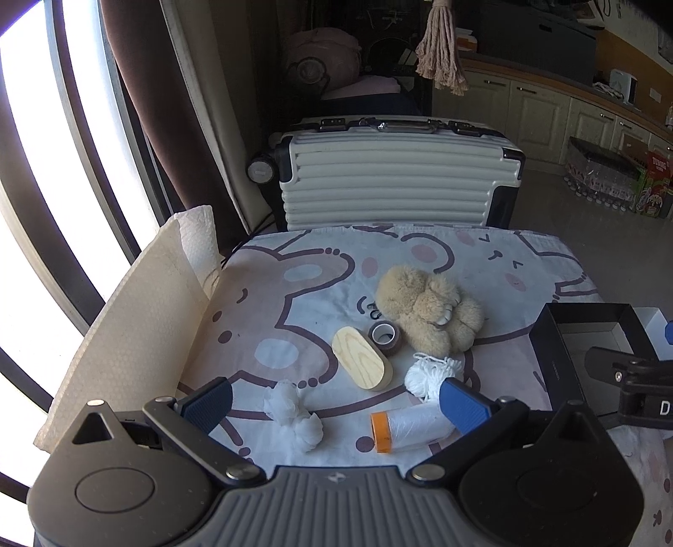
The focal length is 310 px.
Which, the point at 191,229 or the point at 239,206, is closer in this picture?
the point at 191,229

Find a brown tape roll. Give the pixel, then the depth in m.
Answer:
[384, 334], 0.413 m

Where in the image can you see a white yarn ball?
[429, 372]

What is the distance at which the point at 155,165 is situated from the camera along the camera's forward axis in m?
0.476

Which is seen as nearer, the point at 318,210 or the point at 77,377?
the point at 77,377

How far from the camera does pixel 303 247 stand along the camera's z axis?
0.572 meters

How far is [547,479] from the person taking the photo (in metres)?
0.050

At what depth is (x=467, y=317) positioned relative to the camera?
0.379 meters

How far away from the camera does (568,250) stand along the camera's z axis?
536mm

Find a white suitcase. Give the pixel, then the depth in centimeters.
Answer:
(396, 177), 52.8 centimeters

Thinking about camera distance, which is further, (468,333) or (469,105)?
(469,105)

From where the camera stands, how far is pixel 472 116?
1.092 meters

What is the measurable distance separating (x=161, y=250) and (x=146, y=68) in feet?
0.934

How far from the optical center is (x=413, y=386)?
0.349 m

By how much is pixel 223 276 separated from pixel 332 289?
214mm

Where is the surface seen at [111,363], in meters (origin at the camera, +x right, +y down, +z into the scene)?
(-0.265, 0.066, 0.298)

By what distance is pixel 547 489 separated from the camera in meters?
0.047

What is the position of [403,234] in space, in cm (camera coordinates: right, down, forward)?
(12.6, -13.8, 57.2)

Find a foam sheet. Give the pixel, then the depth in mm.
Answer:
[126, 328], 330 mm

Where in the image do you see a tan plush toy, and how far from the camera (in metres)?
(429, 311), 0.374 metres

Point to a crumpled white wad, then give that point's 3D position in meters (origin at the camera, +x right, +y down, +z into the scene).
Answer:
[292, 415], at (-0.046, 0.113, 0.317)

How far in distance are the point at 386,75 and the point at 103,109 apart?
0.953 m

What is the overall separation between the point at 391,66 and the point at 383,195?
741mm
